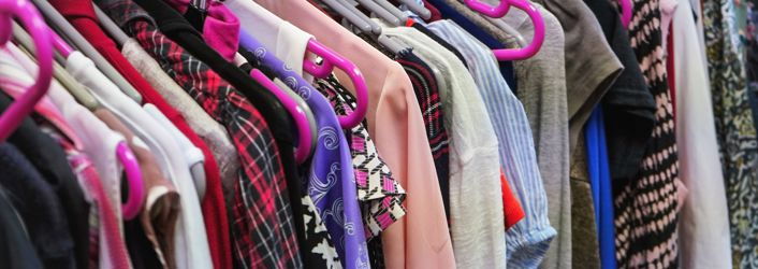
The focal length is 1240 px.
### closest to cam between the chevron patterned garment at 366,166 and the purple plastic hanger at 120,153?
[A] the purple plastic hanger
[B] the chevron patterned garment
A

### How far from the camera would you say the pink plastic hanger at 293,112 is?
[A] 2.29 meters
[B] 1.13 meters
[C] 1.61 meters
C

